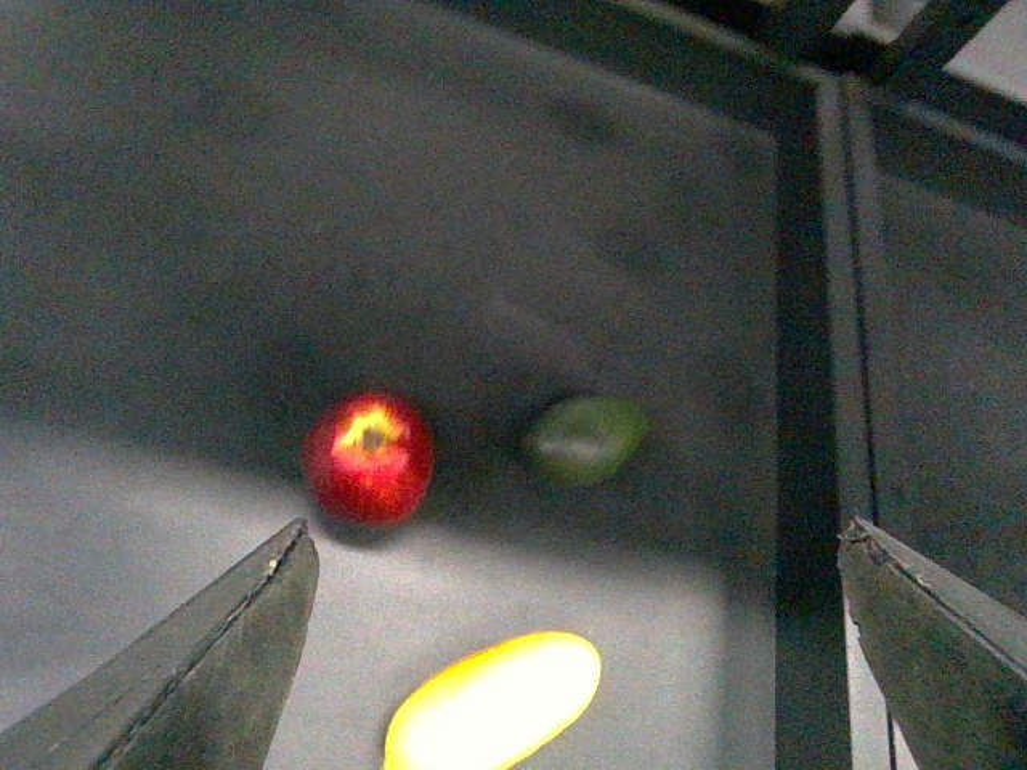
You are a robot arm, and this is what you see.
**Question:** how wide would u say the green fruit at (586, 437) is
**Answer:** Approximately 7.2 centimeters.

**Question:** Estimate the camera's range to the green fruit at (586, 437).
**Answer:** Roughly 39.0 centimeters from the viewpoint.

